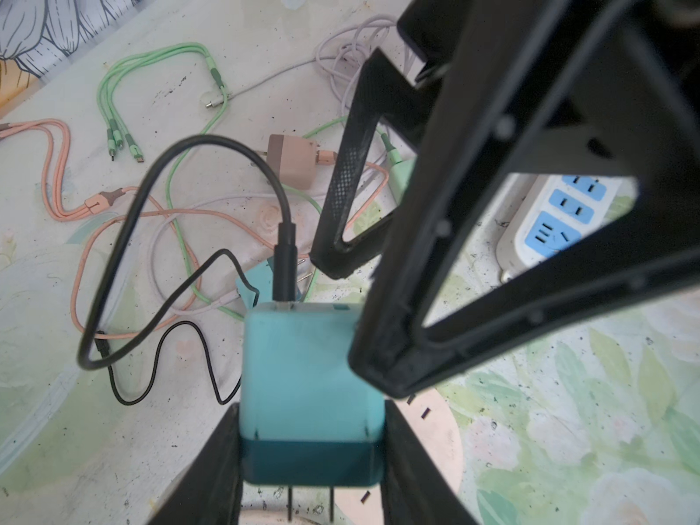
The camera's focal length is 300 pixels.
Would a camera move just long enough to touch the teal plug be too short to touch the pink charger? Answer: yes
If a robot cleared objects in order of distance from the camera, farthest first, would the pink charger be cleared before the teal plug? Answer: yes
